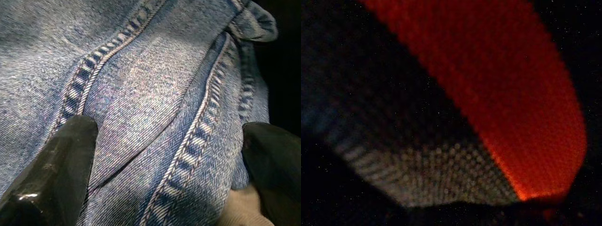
The estimated depth of the denim seen at [153, 87] from the camera is 0.099 meters.
The spot at pixel [20, 122] is at a depth of 0.102 meters.
The spot at pixel [13, 18] lies at roughly 0.114 meters from the camera.
From where the picture was taken, the spot at pixel [92, 78] is about 0.103 meters away.
The z-distance from the camera to the spot at pixel [200, 8] is 0.112 meters.
The spot at pixel [141, 103] sits 0.096 meters from the camera.
The depth of the spot at pixel [6, 19] is 0.113 meters.
Along the camera's viewing axis, the spot at pixel [221, 78] is 0.106 meters out.
